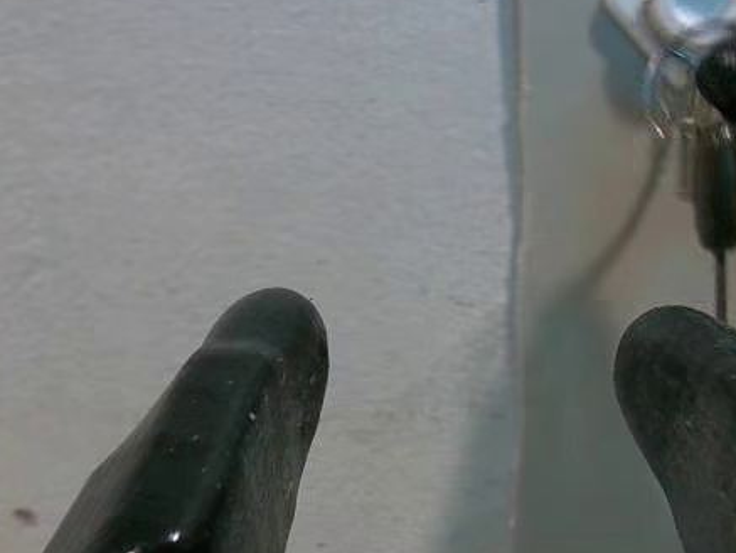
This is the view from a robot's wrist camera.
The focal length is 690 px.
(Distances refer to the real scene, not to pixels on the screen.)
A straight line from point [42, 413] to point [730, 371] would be 10.4 in long.
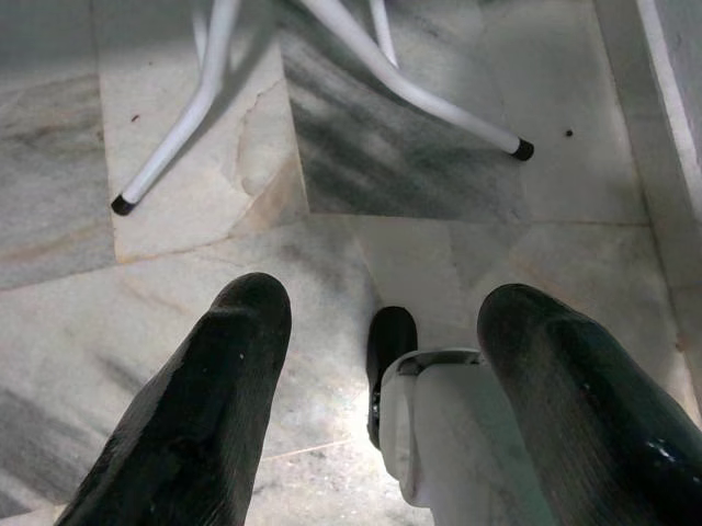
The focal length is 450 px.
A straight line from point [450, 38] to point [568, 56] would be 7.3 in long.
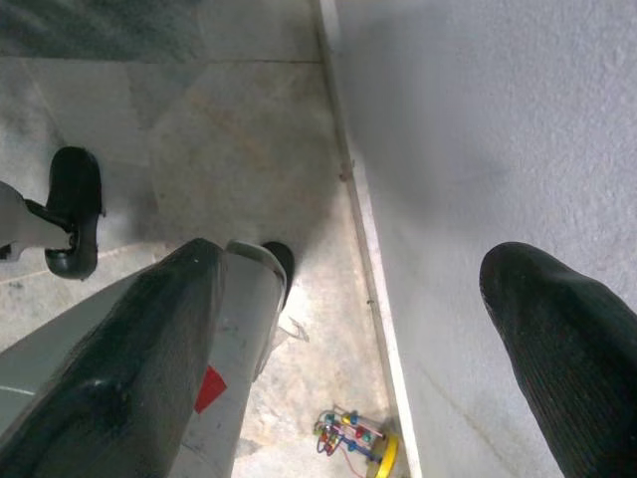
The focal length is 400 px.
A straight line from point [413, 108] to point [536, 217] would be 6.0 in long.
